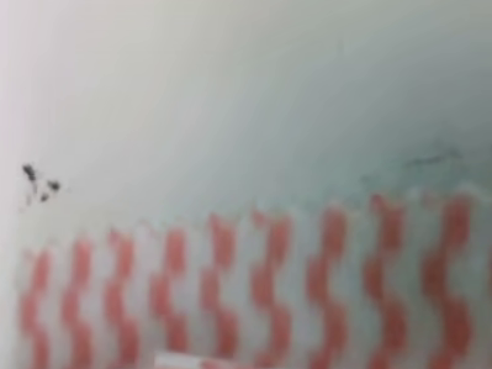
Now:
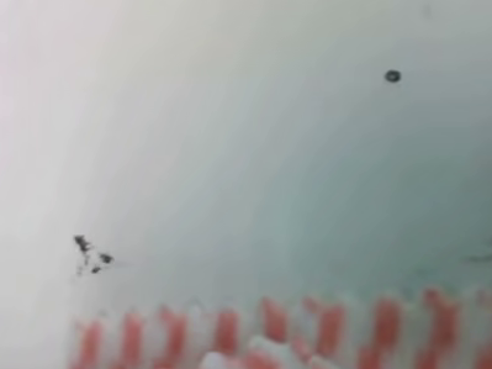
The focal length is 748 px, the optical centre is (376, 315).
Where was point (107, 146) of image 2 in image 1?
[52, 72]
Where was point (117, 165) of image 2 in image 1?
[62, 91]
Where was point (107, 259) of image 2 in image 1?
[56, 186]
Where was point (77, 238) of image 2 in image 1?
[25, 168]
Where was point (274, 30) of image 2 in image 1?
out of view
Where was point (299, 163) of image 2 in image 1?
[242, 76]
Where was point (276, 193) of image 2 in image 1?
[220, 107]
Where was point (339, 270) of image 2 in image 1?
[285, 182]
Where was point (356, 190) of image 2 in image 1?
[300, 99]
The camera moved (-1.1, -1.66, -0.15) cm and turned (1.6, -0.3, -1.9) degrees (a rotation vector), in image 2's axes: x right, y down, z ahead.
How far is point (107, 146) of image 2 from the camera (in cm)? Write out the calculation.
In image 1: (52, 72)
Lens distortion: small
Without the rotation = (52, 72) rotated by (-1.6, 0.3, 1.9) degrees = (67, 85)
Parallax in y = 85 - 146 = -61 px
Pixels from centre = 85 - 315 = -230 px
Depth = (focal length * move down - pixels from centre * move ahead) / parallax = (748 * (-1.66) - (-230) * (-0.15)) / (-61) = (-1241.68 - 34.5) / (-61) = -1276.18 / (-61) = 20.9 cm
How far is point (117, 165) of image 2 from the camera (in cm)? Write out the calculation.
In image 1: (62, 91)
Lens distortion: small
Without the rotation = (62, 91) rotated by (-1.6, 0.3, 1.9) degrees = (76, 104)
Parallax in y = 104 - 165 = -61 px
Pixels from centre = 104 - 315 = -211 px
Depth = (focal length * move down - pixels from centre * move ahead) / parallax = (748 * (-1.66) - (-211) * (-0.15)) / (-61) = (-1241.68 - 31.65) / (-61) = -1273.33 / (-61) = 20.9 cm
